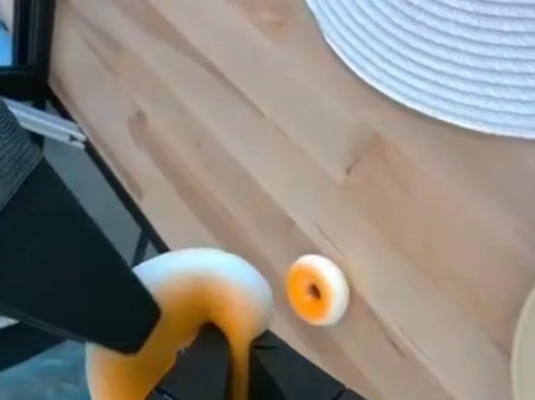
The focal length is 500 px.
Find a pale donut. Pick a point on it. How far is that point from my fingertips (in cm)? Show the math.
Where the fingertips would meet: pixel (245, 353), depth ≈ 10.9 cm
Pale donut: pixel (319, 294), depth ≈ 33.7 cm
Forward = object depth − fingertip depth = 33.7 − 10.9 = 22.8 cm
Right of the fingertips ≈ 7.2 cm
Down from the fingertips ≈ -0.2 cm
Distance = √(forward² + right² + down²) = √(22.8² + 7.2² + (-0.2)²) = 23.9 cm
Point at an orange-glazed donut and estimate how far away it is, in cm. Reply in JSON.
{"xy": [208, 287], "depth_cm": 10.1}
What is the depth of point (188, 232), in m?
0.46
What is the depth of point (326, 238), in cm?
33.3
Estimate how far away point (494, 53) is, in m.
0.22
